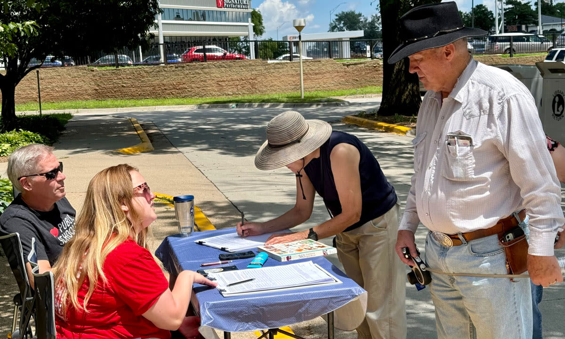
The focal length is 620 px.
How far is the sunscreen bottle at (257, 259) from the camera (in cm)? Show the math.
Edge pixels: (265, 252), (252, 268)
Physical size across the line of sight ≈ 10.6 cm
Size in pixels = sqrt((265 - 252)^2 + (268 - 252)^2) = 21 px
Distance from the camera = focal length * physical size / size in pixels = 620 * 10.6 / 21 = 313.0 cm
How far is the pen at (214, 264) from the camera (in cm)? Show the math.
Edge pixels: (200, 266), (232, 260)
Physical size across the line of sight ≈ 16.7 cm
Size in pixels = sqrt((232 - 200)^2 + (266 - 260)^2) = 33 px
Distance from the camera = focal length * physical size / size in pixels = 620 * 16.7 / 33 = 313.8 cm
